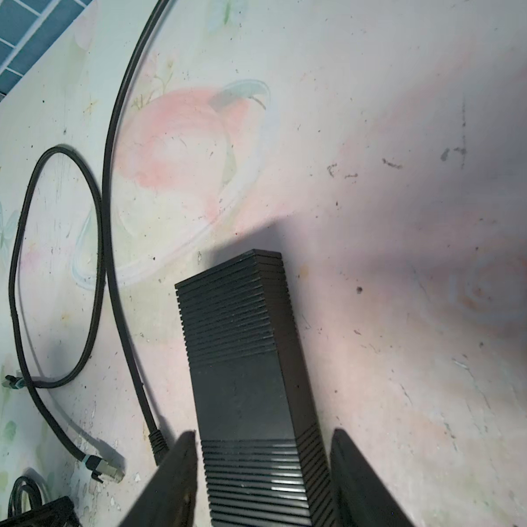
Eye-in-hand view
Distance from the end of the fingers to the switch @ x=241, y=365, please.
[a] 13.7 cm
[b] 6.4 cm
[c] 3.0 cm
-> b
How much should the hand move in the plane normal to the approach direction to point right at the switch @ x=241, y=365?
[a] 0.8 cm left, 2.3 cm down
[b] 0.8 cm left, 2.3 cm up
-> a
